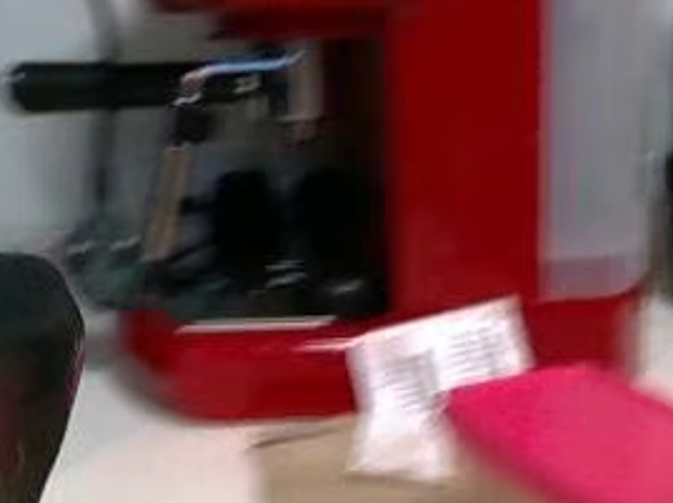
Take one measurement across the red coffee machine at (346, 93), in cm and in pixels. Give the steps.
Actual size ≈ 31.4 cm
Edge pixels: (5, 80), (645, 105)
Size in pixels = √((645 - 5)² + (105 - 80)²) = 640 px
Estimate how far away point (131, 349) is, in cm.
49.4
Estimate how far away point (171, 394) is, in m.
0.46
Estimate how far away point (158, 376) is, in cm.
47.0
